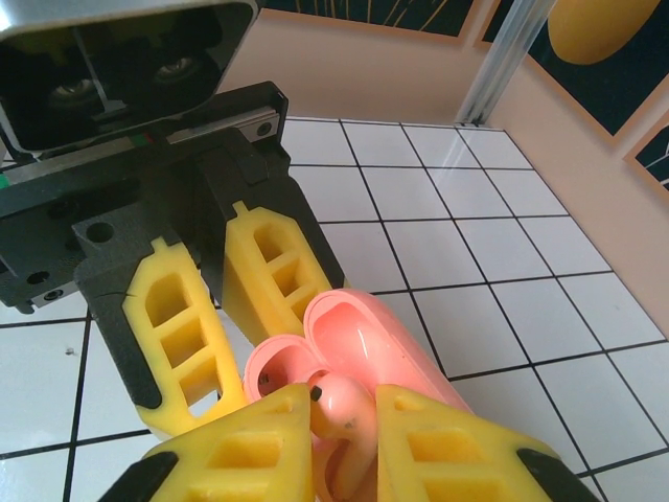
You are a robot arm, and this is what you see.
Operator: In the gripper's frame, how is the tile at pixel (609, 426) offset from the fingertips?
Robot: right 25.8 cm, down 24.5 cm, forward 20.7 cm
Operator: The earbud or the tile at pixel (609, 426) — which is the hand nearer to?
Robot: earbud
